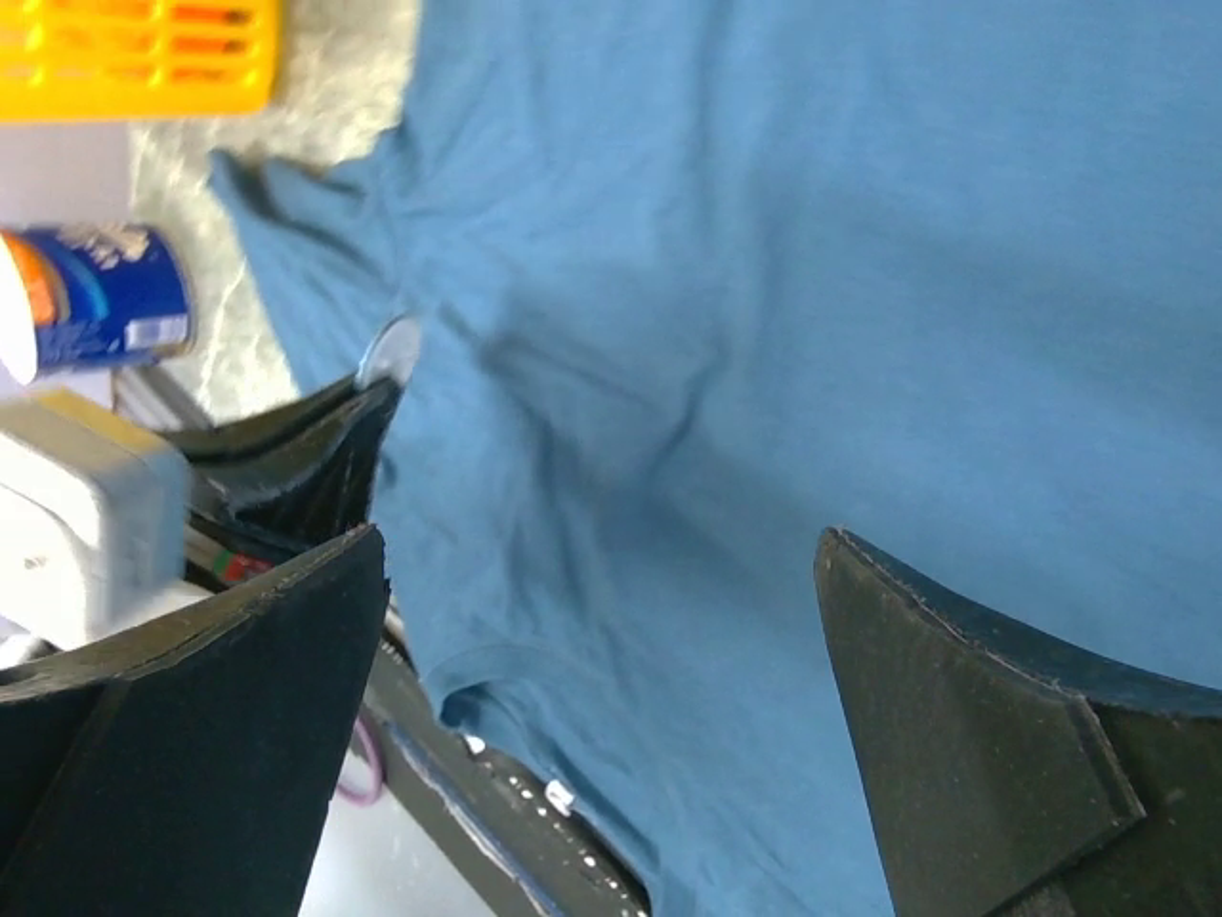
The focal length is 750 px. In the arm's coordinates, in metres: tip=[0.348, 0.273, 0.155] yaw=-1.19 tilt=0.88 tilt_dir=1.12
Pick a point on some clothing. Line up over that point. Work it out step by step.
Clothing: pixel (766, 272)
Going straight down, the gripper lands at: (870, 425)
Error right in the picture ≈ -0.040 m
Error up in the picture ≈ 0.049 m
Picture right, in the arm's axes = (cos(yaw), sin(yaw)) = (cos(-1.19), sin(-1.19)) = (0.372, -0.928)
Picture up, in the arm's axes = (-sin(yaw), cos(yaw)) = (0.928, 0.372)
Move = error right * picture right + error up * picture up = -0.040 * (0.372, -0.928) + 0.049 * (0.928, 0.372) = (0.031, 0.055) m
New position = tip + move = (0.348, 0.273) + (0.031, 0.055) = (0.379, 0.328) m
Distance to move = sqrt(0.031^2 + 0.055^2) = 0.063 m
Lined up before moving (within 0.02 m)? 0.063 >= 0.02, so no
